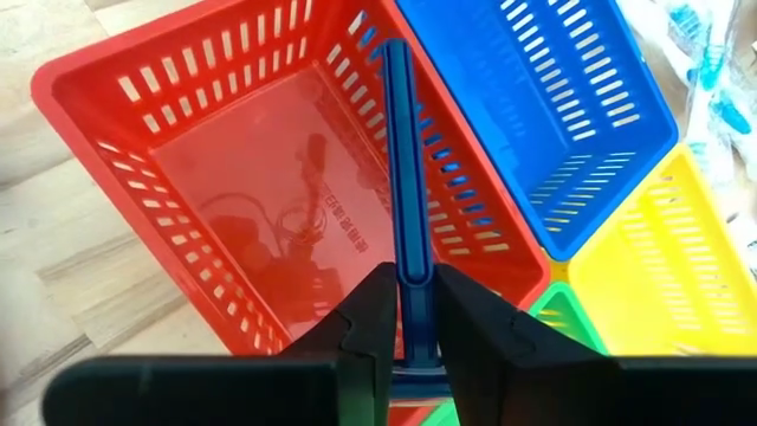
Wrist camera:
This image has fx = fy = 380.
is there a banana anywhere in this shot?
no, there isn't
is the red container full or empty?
it looks empty
Compute the distance from the fingertips to the slim dark-blue stick at (402, 154). I need it in inches.
The fingertips are 1.5 inches from the slim dark-blue stick at (402, 154).
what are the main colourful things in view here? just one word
baskets
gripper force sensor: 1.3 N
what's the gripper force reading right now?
the gripper force reads 1.3 N.
